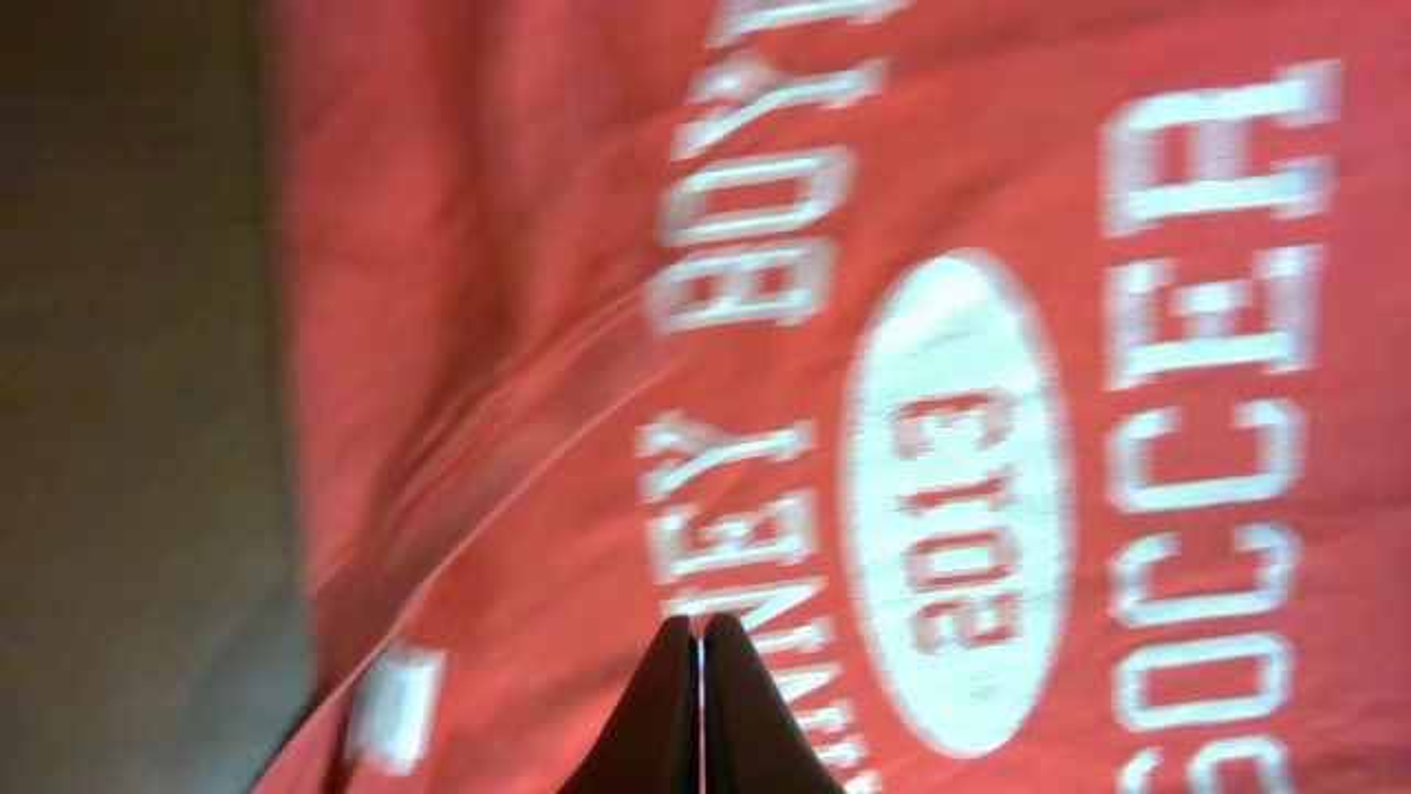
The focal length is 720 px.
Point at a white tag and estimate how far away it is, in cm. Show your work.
Pixel: (400, 687)
Edges: (359, 702), (432, 717)
Apparent size = √((432 − 359)² + (717 − 702)²) = 75 px
Actual size ≈ 2.1 cm
Depth = focal length × actual size / apparent size = 720 × 2.1 / 75 = 20.2 cm
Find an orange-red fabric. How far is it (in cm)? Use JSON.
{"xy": [492, 164], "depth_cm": 17.5}
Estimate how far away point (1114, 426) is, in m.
0.196
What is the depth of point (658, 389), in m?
0.188
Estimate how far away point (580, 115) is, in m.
0.172
